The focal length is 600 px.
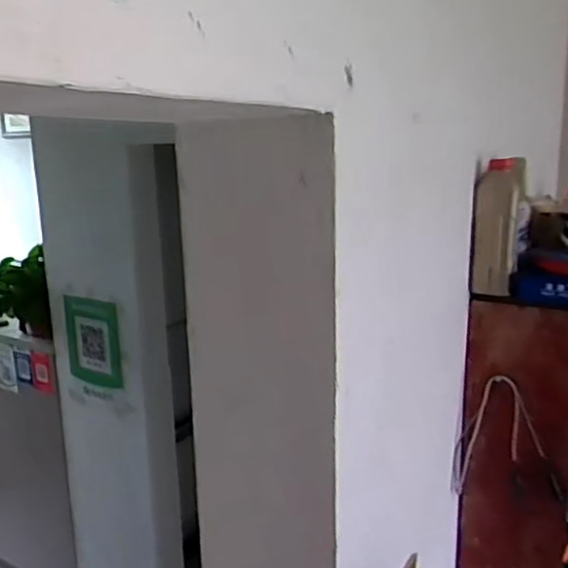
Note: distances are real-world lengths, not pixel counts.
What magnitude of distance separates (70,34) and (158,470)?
2003mm

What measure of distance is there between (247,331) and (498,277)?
0.67 meters

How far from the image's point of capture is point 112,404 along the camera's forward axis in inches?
86.65

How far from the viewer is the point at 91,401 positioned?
7.351ft

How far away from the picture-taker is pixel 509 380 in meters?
1.34

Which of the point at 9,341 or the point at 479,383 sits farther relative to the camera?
the point at 9,341

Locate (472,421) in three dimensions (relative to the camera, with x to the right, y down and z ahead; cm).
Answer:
(43.6, 32.0, 138.9)

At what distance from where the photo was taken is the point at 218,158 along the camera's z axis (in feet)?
2.85

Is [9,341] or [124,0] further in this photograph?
[9,341]

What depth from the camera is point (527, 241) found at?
1.38 metres

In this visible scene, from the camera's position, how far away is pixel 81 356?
7.296 ft

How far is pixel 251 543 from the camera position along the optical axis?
3.346 ft

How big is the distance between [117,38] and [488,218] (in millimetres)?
1042

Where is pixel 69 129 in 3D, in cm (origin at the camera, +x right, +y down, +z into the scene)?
(-71.5, -51.3, 199.4)

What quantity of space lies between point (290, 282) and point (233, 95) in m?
0.31

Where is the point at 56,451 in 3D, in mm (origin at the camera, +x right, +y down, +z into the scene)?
(-938, 688, 2469)

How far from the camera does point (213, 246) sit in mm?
906

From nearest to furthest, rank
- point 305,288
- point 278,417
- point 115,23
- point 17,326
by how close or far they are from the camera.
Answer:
point 115,23
point 305,288
point 278,417
point 17,326

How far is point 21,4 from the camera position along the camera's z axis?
1.247ft

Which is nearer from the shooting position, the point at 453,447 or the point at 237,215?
the point at 237,215

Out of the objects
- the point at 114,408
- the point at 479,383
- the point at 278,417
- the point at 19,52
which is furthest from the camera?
the point at 114,408

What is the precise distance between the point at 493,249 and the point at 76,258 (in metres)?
1.47

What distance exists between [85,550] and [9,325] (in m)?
0.97
